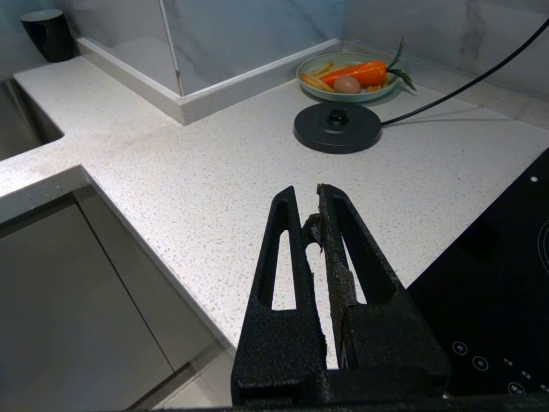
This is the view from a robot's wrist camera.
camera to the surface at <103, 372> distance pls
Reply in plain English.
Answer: Close to 84.9 cm.
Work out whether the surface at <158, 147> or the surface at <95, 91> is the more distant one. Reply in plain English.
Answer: The surface at <95, 91> sits farther back.
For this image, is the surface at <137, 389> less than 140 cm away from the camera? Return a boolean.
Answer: true
